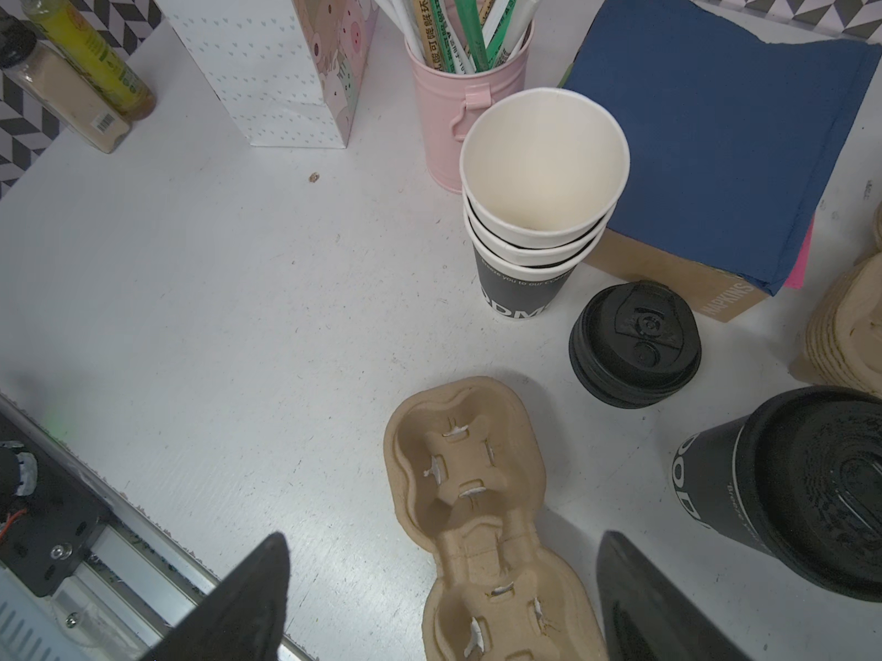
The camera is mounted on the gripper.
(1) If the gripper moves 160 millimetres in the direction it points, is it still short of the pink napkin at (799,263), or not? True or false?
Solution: True
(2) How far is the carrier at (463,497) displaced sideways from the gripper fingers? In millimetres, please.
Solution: Right 29 millimetres
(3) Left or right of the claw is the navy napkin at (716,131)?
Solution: Right
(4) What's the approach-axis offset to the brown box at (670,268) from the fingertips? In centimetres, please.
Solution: 21.0 centimetres
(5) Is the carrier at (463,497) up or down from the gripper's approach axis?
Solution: Down
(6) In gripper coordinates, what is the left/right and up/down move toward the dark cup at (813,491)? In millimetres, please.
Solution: Right 169 millimetres / down 39 millimetres
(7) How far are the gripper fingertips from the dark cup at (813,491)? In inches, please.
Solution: 7.2 inches
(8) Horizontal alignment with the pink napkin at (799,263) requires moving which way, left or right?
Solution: Right
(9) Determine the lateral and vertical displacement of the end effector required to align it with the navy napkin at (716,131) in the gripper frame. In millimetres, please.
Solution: Right 225 millimetres / up 96 millimetres
